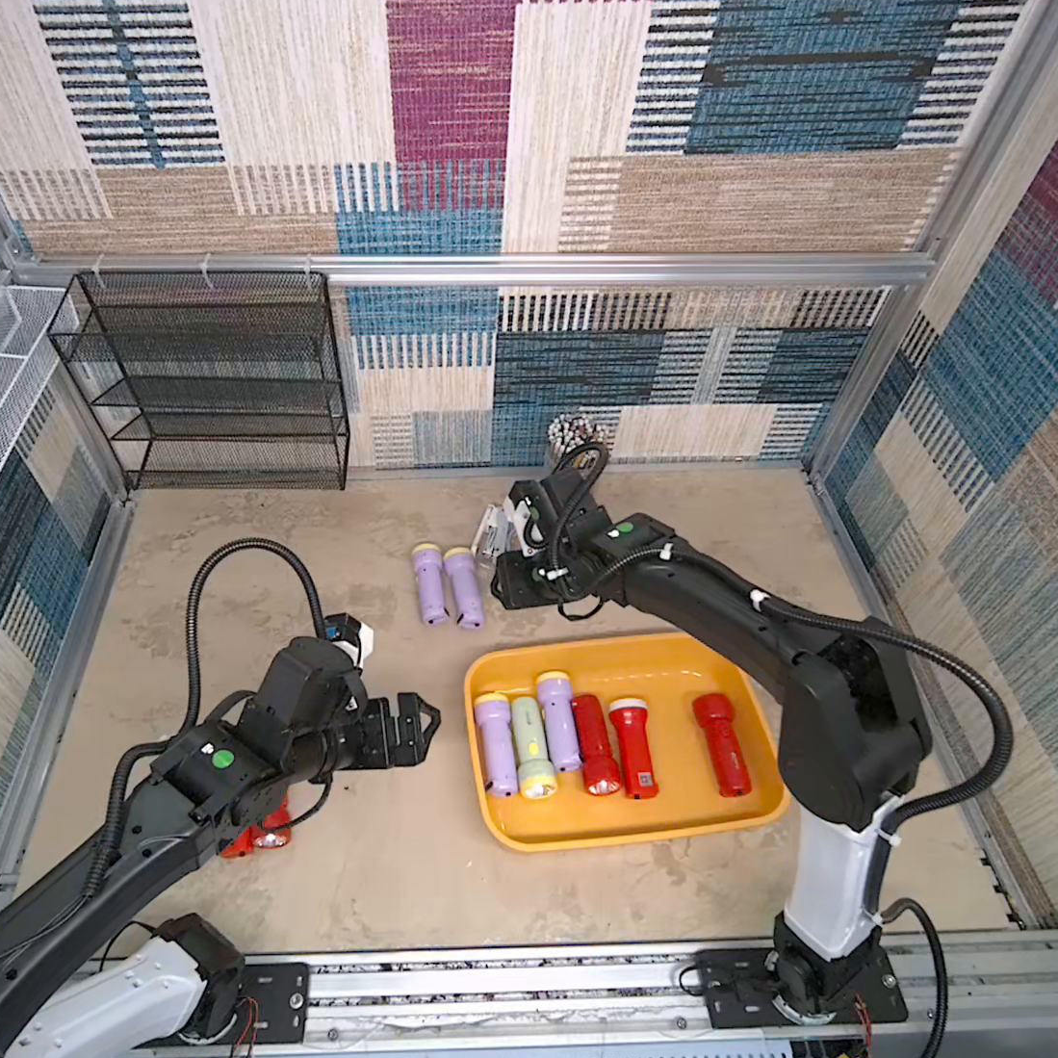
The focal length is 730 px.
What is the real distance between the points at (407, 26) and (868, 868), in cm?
89.3
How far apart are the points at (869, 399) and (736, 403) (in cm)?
18.9
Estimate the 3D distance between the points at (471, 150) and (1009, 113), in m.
0.597
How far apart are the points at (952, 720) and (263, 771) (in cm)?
90.7
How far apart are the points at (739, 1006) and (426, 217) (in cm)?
95.5
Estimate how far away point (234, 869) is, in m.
0.838
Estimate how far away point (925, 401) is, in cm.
99.1
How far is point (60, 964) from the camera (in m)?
0.448
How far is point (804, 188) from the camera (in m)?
0.897
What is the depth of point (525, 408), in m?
1.181
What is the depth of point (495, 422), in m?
1.194
